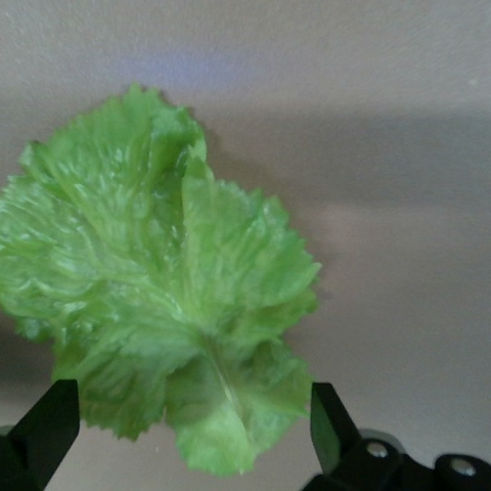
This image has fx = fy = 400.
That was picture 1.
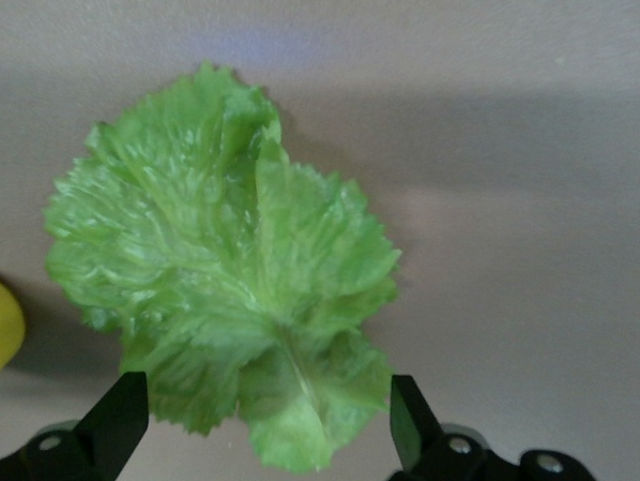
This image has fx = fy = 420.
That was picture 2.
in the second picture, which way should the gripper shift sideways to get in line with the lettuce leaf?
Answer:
left
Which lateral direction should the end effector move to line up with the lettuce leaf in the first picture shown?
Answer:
left
